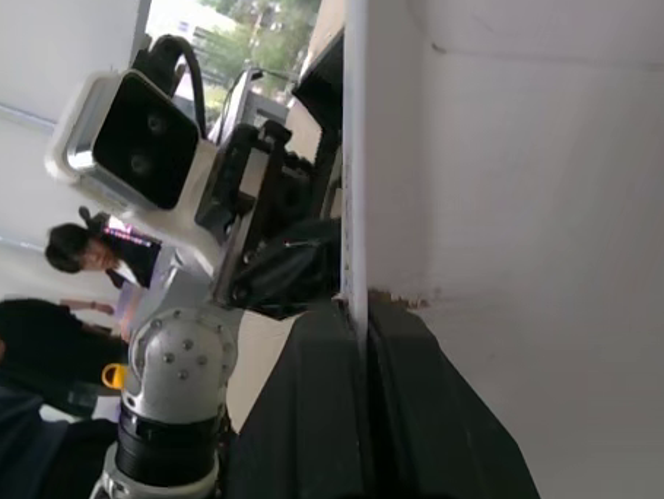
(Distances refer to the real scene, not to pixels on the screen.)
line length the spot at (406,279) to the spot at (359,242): 2 cm
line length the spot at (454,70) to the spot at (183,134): 13 cm
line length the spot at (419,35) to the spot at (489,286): 5 cm
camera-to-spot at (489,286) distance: 11 cm
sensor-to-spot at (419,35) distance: 12 cm
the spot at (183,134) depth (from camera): 23 cm
